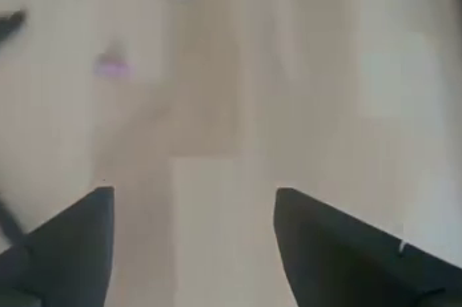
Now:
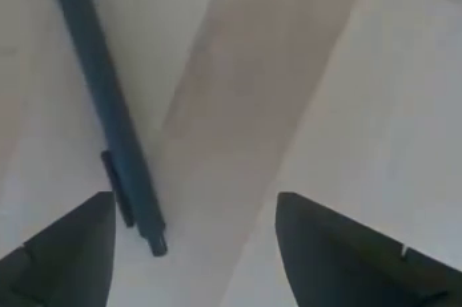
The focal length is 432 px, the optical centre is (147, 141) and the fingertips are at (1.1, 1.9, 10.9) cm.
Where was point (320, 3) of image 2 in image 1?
[152, 184]
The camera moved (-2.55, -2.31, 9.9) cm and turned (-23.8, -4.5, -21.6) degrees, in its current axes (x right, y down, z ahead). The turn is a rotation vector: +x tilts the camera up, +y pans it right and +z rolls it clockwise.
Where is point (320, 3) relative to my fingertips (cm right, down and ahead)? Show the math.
In image 1: (152, 184)
Lens distortion: small
Corrected for the turn = (152, 184) rotated by (23.8, 4.5, 21.6) degrees = (205, 9)
Shift in x = 205 − 320 = -115 px
Pixels from centre = 205 − 147 = 58 px
Depth = (focal length × move right − pixels from centre × move ahead) ÷ shift = (432 × (-2.55) − 58 × 9.9) ÷ (-115) = (-1101.6 − 574.2) ÷ (-115) = -1675.8 ÷ (-115) = 14.6 cm
Right of the camera = (x − centre x) × depth ÷ focal length = (320 − 147) × 14.6 ÷ 432 = 5.8 cm
Down from the camera = (y − centre y) × depth ÷ focal length = (3 − 141) × 14.6 ÷ 432 = -4.7 cm
Offset = (right, down, depth) − fingertips = (5.8, -4.7, 14.6) − (1.1, 1.9, 10.9) = (4.7, -6.6, 3.7) cm
Between the fingers? no
